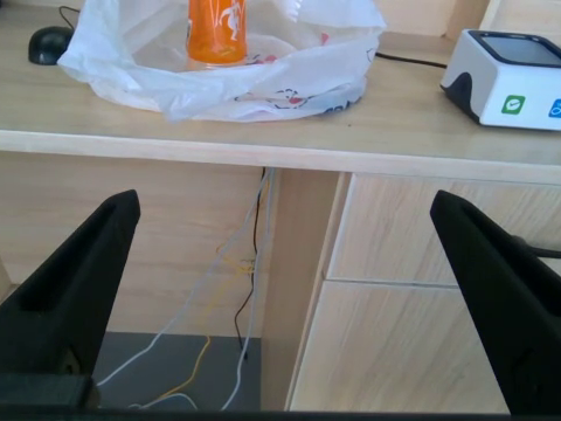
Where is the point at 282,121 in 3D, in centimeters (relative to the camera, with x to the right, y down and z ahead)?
(0.1, -8.1, 35.1)

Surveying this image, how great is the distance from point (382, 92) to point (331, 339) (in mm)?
294

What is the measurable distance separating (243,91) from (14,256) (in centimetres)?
102.8

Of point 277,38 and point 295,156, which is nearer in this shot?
point 295,156

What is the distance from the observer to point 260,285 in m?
1.04

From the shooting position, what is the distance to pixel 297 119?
0.36 meters

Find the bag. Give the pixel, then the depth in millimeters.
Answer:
(237, 88), 291 millimeters

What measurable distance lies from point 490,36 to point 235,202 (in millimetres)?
607

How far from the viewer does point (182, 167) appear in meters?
0.85

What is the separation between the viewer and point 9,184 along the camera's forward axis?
867mm

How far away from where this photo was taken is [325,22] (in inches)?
18.16

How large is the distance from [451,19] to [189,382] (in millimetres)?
1077

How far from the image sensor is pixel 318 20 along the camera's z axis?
0.46 m

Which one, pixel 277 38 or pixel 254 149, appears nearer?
pixel 254 149

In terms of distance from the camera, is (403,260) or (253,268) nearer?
(403,260)

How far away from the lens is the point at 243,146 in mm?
313

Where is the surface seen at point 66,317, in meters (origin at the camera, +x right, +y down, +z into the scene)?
(-0.045, 0.022, 0.077)

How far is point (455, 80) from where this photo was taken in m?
0.42
